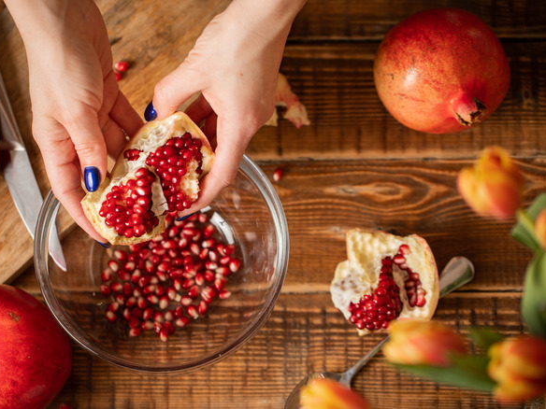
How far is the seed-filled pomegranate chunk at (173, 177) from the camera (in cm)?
86.2
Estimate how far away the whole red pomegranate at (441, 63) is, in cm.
90.4
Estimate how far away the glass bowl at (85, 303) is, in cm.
93.7
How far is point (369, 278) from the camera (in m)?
0.927
